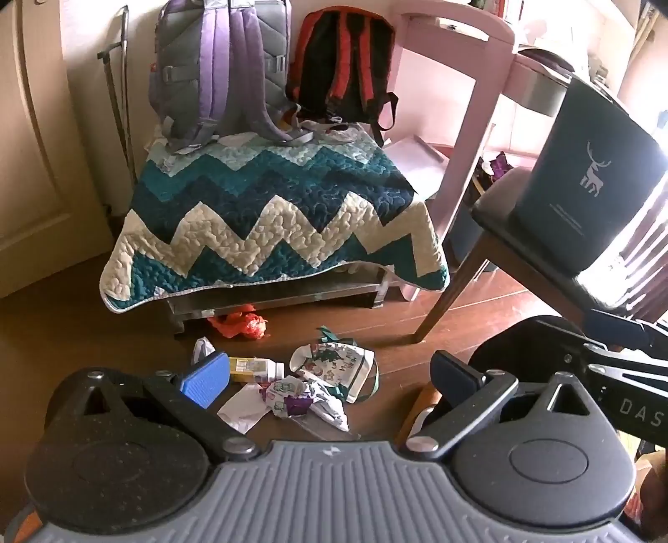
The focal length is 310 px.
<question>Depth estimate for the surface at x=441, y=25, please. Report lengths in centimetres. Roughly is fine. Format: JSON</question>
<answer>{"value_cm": 55}</answer>
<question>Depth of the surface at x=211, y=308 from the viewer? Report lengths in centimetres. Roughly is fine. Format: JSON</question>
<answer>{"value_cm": 71}</answer>
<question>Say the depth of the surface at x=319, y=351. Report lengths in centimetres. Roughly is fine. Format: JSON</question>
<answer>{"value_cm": 72}</answer>
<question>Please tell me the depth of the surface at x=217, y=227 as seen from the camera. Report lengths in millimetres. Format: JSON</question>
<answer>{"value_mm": 521}</answer>
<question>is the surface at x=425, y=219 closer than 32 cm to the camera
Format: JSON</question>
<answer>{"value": false}</answer>
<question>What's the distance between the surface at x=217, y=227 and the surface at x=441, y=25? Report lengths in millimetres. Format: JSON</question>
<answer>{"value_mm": 720}</answer>
